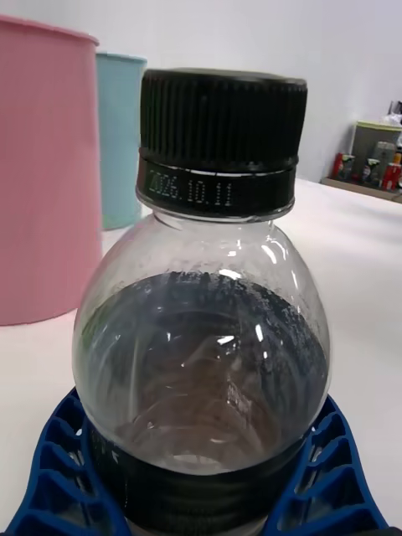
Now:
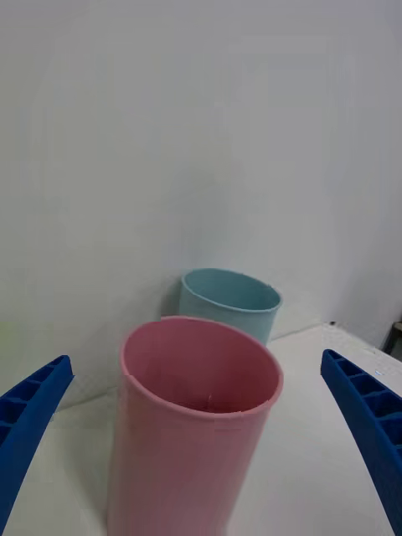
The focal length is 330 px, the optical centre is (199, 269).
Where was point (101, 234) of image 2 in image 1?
out of view
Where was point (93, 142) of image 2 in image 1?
out of view
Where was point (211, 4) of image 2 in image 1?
out of view
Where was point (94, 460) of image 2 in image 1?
out of view
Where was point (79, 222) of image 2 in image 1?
out of view
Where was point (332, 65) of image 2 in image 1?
out of view
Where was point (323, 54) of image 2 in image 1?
out of view
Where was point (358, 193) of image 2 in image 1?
out of view
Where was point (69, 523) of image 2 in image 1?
out of view
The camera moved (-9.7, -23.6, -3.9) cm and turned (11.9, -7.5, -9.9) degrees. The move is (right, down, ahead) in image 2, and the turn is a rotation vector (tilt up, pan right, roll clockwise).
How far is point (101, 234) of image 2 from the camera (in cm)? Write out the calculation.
Match in image 1: out of view, so can't triangulate
Estimated depth ≈ 45.3 cm
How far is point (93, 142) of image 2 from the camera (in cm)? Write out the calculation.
Match in image 1: out of view, so can't triangulate
Estimated depth ≈ 39.9 cm
